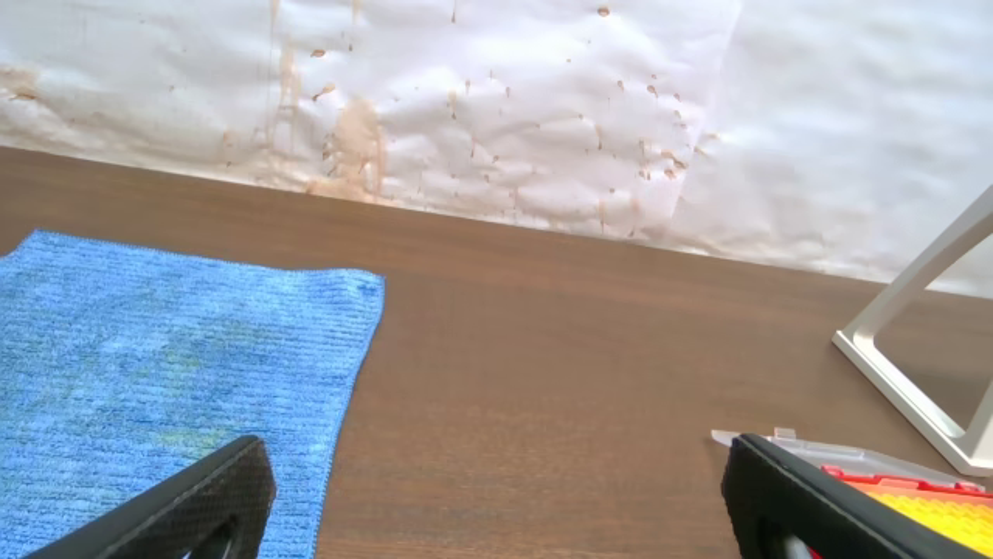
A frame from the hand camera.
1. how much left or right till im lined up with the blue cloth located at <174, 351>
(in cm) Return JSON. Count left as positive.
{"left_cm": 22.4}
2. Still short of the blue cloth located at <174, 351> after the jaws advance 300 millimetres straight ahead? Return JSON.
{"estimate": false}
